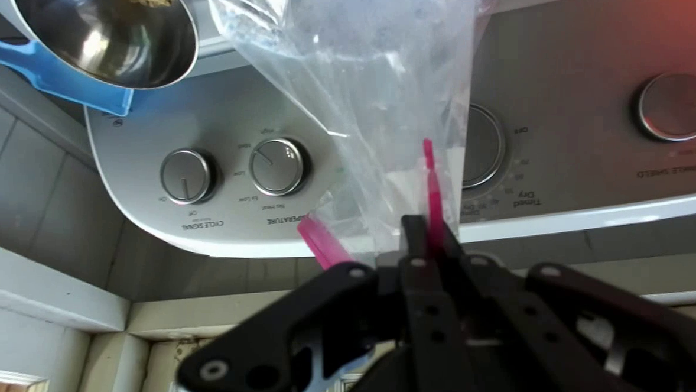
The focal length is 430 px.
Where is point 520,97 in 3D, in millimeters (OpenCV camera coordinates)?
(136, -77, 344)

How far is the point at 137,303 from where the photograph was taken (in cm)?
63.8

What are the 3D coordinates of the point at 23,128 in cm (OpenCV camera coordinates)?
(-43.6, -9.1, 57.8)

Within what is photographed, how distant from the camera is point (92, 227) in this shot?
2.196ft

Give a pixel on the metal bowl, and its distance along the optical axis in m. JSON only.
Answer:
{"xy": [107, 42], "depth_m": 0.342}

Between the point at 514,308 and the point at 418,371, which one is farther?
the point at 514,308

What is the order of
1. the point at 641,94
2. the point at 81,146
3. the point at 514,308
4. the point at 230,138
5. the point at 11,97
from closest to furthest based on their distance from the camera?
the point at 514,308
the point at 641,94
the point at 230,138
the point at 11,97
the point at 81,146

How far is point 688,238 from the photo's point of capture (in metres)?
0.53

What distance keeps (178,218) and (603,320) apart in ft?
1.22

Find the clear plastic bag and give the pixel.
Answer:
(386, 90)

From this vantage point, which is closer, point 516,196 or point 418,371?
point 418,371

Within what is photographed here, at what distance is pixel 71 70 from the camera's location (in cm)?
36.7

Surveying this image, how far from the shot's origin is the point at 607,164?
32.6 centimetres

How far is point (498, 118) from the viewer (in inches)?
13.59

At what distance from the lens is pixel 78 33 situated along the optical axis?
33.0cm

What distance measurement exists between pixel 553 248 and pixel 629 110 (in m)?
0.26

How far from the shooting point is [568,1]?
35.0 cm

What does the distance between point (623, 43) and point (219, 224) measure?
361 mm

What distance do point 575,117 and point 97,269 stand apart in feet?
2.21
